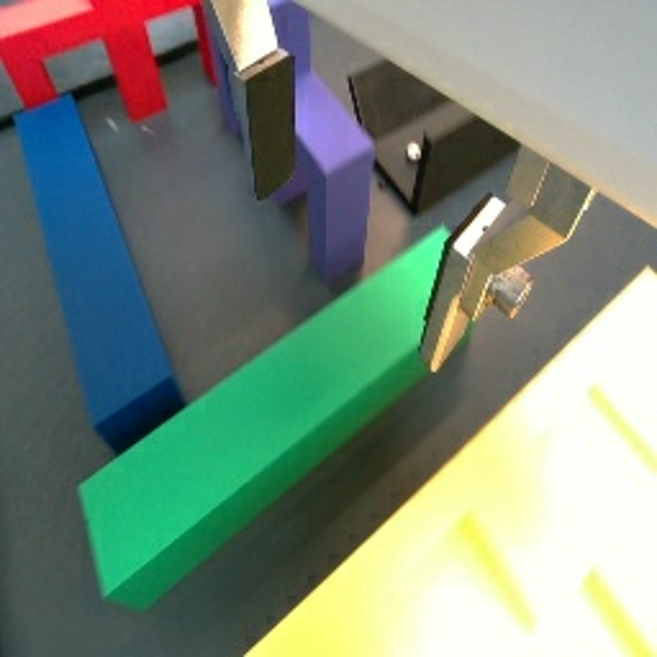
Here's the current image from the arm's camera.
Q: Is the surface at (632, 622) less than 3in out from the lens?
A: No.
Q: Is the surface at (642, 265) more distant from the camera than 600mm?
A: No.
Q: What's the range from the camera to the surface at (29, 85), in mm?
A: That's 270mm.
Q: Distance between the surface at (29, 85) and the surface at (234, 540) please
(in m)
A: Roughly 0.267m in a straight line.
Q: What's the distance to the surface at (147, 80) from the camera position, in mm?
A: Roughly 309mm.
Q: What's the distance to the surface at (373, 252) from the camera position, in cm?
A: It's 26.3cm away.
